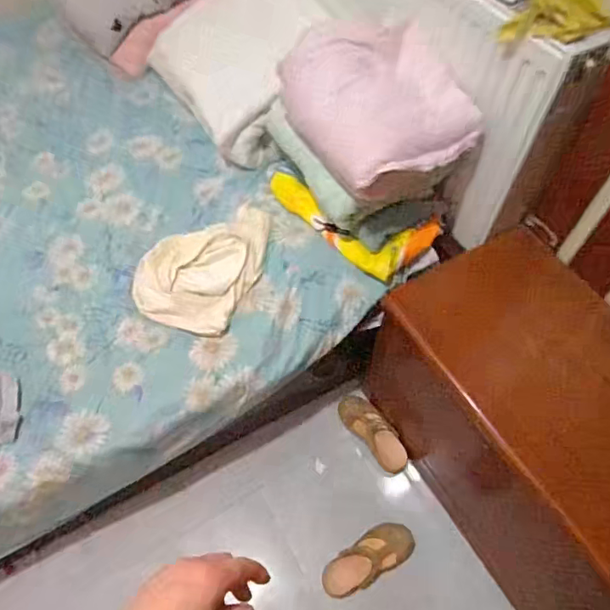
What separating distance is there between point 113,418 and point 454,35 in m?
1.000

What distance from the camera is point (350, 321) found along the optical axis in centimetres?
112.7

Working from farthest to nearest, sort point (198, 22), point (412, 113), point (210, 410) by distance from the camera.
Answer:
point (198, 22) → point (210, 410) → point (412, 113)

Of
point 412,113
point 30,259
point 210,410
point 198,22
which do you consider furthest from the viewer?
point 198,22

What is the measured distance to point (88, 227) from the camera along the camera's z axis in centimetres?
123.5

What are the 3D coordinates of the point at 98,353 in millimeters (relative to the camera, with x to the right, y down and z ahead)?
(-440, 102, 1091)

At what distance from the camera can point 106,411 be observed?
3.375 ft

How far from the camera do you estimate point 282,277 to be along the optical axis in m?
1.140

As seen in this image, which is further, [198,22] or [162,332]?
[198,22]

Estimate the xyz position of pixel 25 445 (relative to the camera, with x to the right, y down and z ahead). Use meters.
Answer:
(-0.542, 0.273, 0.992)

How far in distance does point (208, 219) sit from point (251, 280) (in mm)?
228

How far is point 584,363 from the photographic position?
1115 millimetres

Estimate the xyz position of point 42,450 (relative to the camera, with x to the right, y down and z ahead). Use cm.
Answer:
(-51.3, 28.4, 99.7)

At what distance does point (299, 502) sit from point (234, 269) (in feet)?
2.131

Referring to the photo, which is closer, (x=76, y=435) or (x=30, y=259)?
(x=76, y=435)

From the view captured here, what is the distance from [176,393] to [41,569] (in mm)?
675

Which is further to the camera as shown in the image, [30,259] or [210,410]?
[30,259]

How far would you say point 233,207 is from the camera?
123.2 cm

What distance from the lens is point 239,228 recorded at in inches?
46.54

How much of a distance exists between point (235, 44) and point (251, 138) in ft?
0.913

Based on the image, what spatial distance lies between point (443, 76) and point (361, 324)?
536 millimetres

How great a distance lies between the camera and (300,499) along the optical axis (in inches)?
53.19

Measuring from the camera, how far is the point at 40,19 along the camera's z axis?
1.706 m
